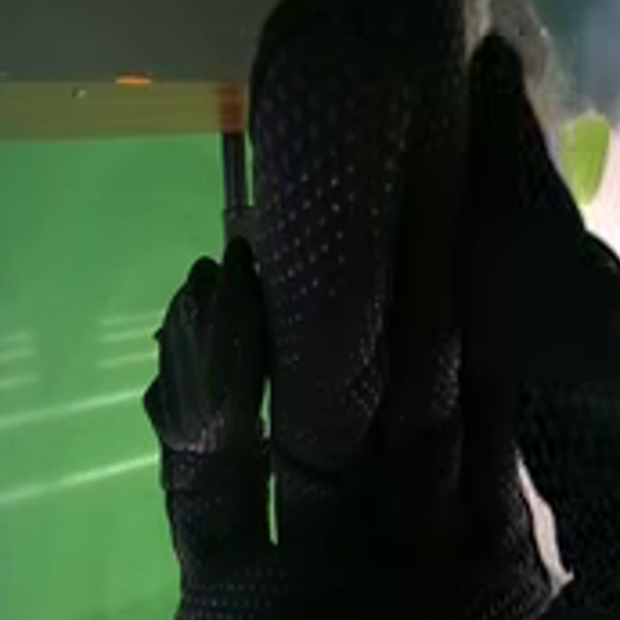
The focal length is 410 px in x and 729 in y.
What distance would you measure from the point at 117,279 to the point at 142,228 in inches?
3.98

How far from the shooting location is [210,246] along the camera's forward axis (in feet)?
3.931

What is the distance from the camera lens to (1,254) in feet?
3.548

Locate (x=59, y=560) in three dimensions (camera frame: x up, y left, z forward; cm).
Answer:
(-38.6, 68.0, 117.1)

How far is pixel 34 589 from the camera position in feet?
3.791

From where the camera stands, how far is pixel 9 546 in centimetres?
112.7

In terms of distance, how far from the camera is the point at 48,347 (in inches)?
44.26

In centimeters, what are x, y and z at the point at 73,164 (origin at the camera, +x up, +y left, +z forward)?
(20.9, 59.8, 110.1)

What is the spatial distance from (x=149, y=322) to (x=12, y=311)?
313 mm

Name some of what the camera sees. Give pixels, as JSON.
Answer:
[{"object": "green leaf", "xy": [585, 156]}, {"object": "soft bluish bloom", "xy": [610, 12]}]

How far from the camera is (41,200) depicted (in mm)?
1092

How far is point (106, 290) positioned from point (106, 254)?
0.055 metres

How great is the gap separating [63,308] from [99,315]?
0.271 feet

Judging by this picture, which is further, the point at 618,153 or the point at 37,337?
the point at 618,153

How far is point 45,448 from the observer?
1.140 m

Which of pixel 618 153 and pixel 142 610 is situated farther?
pixel 618 153

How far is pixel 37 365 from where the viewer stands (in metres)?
1.121
